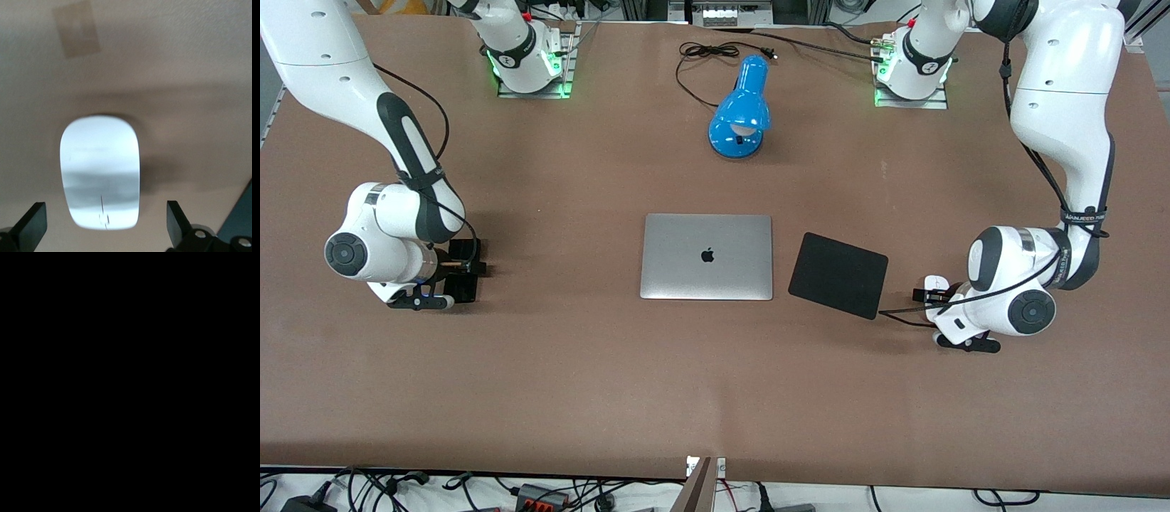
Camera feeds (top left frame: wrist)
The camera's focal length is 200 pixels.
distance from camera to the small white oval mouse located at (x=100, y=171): 151 mm
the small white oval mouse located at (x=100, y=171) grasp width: 59 mm
